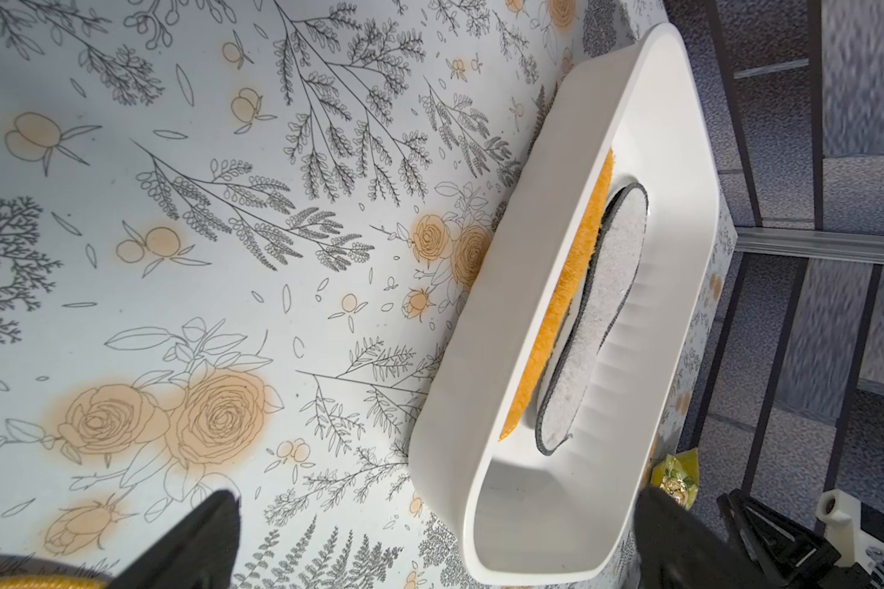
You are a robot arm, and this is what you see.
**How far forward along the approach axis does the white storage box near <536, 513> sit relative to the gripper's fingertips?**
16.0cm

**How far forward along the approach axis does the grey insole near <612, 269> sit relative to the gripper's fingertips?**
27.6cm

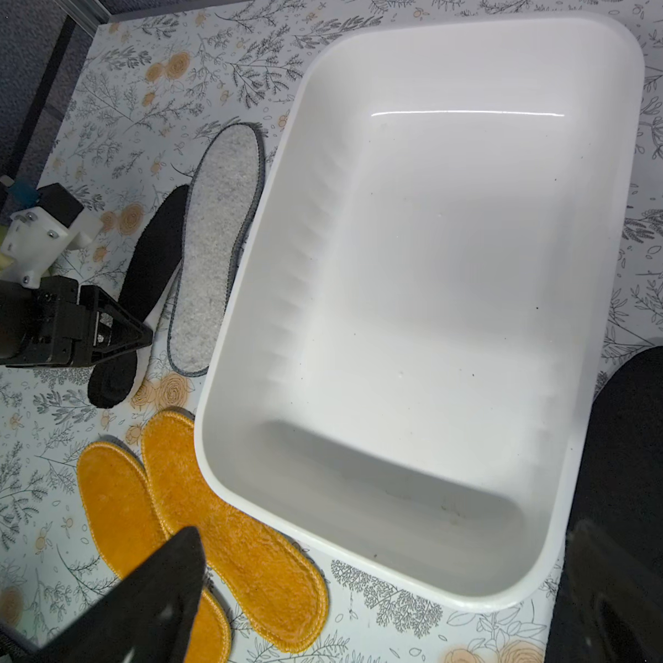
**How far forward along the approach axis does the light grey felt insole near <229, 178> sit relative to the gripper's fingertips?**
37.6cm

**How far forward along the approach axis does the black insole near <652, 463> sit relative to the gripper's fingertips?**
11.6cm

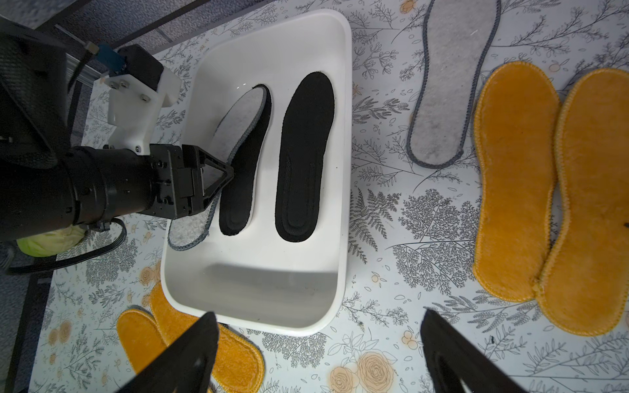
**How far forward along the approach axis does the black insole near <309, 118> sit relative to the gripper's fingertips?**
27.2cm

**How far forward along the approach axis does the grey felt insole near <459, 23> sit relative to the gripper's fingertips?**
27.9cm

